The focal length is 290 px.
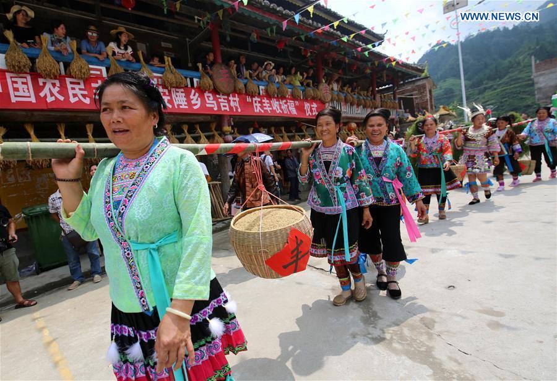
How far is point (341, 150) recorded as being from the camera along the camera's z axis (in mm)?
2609

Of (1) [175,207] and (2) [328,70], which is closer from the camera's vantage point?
(1) [175,207]

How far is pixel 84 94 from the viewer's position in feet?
16.2

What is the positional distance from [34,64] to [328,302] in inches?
218

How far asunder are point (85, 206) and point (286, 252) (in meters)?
1.08

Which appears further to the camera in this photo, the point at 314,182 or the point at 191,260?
the point at 314,182

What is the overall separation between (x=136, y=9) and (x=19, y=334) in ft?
23.0

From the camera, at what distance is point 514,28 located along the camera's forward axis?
5938 centimetres

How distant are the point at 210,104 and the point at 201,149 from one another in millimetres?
4982

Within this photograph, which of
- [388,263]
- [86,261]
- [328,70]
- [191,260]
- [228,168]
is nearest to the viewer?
[191,260]

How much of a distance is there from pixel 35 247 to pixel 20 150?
4.85 meters

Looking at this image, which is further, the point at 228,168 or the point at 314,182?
the point at 228,168

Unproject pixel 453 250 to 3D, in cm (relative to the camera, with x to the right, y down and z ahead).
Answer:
(221, 75, 372)

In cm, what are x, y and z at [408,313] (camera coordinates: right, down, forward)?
(111, 106, 252)

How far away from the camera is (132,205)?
1.15 metres

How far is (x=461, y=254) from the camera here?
3.55 metres

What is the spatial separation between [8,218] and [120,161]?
11.7 feet

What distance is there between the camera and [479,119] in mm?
5969

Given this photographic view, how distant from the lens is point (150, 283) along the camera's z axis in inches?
46.4

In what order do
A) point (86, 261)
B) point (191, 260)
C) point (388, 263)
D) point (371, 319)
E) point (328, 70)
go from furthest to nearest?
point (328, 70) > point (86, 261) > point (388, 263) > point (371, 319) > point (191, 260)

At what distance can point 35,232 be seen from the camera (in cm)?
488

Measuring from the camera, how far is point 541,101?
3069 cm

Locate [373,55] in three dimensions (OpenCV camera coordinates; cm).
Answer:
(349, -496, 1081)
